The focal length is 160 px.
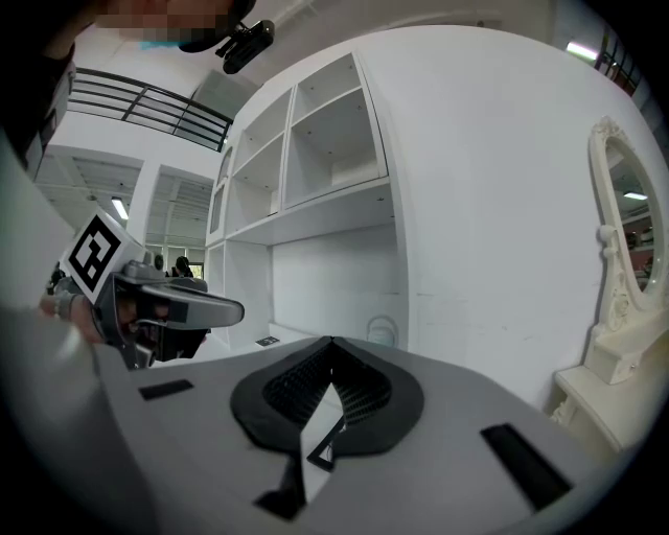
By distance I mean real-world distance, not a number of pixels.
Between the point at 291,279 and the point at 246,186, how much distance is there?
52.4cm

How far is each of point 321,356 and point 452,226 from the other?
0.468m

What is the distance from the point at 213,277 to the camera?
75.9 centimetres

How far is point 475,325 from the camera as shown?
0.345 m

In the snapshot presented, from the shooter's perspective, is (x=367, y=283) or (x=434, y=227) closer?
(x=434, y=227)

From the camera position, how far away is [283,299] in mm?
763

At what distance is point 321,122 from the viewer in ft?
1.300

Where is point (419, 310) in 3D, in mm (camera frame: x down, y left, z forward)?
(143, -257, 436)

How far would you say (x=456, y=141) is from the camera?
343 mm

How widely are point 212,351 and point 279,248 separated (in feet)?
1.995

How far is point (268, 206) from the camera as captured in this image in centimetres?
80.8

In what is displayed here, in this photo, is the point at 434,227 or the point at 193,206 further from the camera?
the point at 193,206

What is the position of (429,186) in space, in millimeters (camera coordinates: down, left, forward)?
(-230, -279, 402)

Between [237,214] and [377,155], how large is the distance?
67.2cm

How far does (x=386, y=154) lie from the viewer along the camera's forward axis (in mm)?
251

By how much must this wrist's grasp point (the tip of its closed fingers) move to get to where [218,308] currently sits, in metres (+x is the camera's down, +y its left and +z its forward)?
(-0.011, 0.101, 0.019)

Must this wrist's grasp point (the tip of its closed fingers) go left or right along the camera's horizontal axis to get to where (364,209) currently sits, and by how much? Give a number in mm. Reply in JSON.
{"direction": "right", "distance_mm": 78}

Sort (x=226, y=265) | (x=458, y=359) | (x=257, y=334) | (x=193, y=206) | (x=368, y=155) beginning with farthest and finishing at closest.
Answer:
(x=193, y=206) > (x=257, y=334) > (x=226, y=265) > (x=368, y=155) > (x=458, y=359)

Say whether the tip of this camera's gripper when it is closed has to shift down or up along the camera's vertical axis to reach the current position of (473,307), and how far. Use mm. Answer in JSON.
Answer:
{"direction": "down", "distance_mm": 70}

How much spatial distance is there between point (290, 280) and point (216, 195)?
634 mm

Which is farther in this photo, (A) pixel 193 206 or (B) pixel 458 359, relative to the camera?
(A) pixel 193 206

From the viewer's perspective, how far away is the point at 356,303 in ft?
1.809

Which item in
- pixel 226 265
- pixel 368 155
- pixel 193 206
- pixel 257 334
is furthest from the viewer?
pixel 193 206

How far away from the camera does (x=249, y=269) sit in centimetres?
70.5

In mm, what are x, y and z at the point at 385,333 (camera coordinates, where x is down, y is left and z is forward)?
(172, -123, 359)

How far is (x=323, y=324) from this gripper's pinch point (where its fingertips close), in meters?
0.554

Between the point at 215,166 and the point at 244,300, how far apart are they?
2.076 meters
